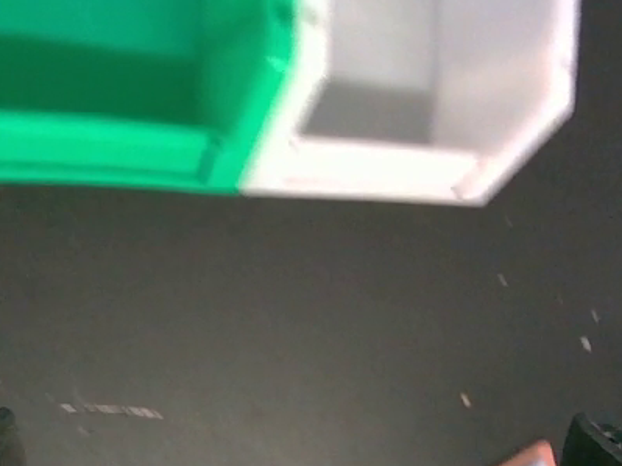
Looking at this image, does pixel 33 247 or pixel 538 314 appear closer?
pixel 33 247

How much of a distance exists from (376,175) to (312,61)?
0.244 feet

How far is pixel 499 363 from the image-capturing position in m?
0.345

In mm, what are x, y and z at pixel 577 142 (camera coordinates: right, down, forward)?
(154, -52, 359)

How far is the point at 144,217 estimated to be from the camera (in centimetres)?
25.4

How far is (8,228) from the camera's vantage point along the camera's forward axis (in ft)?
0.761

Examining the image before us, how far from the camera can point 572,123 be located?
35.7cm

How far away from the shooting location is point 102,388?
252mm

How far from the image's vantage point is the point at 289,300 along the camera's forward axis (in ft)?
0.938

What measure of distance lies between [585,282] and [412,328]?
125 mm

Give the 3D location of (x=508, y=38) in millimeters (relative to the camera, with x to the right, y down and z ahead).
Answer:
(85, -84, 266)

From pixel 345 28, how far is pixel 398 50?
3.0 centimetres

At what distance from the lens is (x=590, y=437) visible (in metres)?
0.087

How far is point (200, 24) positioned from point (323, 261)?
11.9 cm

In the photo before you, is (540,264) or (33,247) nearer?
(33,247)

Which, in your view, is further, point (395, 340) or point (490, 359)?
point (490, 359)

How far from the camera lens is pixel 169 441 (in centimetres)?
26.6

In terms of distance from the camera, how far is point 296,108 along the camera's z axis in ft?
0.685

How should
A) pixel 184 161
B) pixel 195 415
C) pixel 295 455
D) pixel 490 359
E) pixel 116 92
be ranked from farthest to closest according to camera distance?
1. pixel 490 359
2. pixel 295 455
3. pixel 195 415
4. pixel 116 92
5. pixel 184 161

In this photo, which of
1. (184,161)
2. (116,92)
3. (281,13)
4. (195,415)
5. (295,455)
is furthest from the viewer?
(295,455)

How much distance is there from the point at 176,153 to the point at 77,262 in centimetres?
6.8

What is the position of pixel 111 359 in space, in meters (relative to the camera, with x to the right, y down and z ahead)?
(-0.084, 0.053, 0.252)
